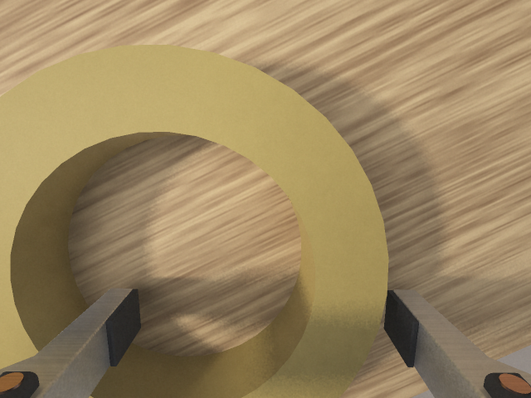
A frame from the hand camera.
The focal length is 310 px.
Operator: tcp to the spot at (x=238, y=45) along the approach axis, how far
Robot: Approximately 12 millimetres.
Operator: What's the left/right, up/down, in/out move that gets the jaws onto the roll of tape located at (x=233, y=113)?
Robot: Roughly 7 millimetres left, 58 millimetres up and 13 millimetres back.
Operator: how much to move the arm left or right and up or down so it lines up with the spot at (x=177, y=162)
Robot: 27 millimetres left and 44 millimetres up.
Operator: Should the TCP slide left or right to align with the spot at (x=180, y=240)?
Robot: Left, that's it.
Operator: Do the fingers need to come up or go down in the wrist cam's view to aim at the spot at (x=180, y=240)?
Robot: Up, toward the spot at (x=180, y=240).
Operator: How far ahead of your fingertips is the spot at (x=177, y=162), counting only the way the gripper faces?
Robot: Close to 10 millimetres.
